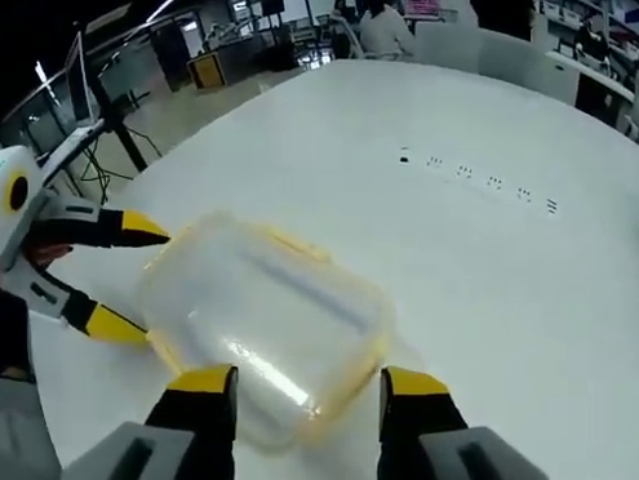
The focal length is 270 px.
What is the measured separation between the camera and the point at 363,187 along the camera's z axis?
32.1 centimetres

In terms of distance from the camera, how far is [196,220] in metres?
0.340

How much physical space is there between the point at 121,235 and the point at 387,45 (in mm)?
2342

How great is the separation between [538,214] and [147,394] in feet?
1.486

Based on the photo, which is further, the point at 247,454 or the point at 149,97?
the point at 149,97

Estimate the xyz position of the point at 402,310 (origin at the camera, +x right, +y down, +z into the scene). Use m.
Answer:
(0.067, 0.057, 0.209)

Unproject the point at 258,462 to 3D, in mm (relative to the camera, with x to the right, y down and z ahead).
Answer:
(-41, 159, 142)

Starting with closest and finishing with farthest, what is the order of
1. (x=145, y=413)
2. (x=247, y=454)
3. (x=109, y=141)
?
(x=247, y=454)
(x=145, y=413)
(x=109, y=141)

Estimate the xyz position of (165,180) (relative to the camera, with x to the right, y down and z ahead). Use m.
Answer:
(-0.289, -0.114, 0.446)

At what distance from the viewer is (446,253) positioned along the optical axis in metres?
0.237

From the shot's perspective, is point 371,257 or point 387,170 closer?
point 371,257

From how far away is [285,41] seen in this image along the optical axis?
4.018 meters

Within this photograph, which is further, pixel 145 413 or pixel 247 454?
pixel 145 413

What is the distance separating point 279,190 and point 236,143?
0.671 ft

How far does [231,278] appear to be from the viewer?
0.232 metres

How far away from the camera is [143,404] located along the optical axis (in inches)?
6.93

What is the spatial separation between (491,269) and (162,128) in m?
4.160

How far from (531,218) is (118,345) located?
1.586 ft

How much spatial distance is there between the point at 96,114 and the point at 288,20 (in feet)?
17.323

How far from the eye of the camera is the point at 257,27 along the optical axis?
3.803m

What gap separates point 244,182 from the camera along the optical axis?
37.6 centimetres

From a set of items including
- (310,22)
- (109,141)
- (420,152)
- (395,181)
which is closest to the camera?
(395,181)

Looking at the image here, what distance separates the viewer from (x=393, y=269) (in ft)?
0.777
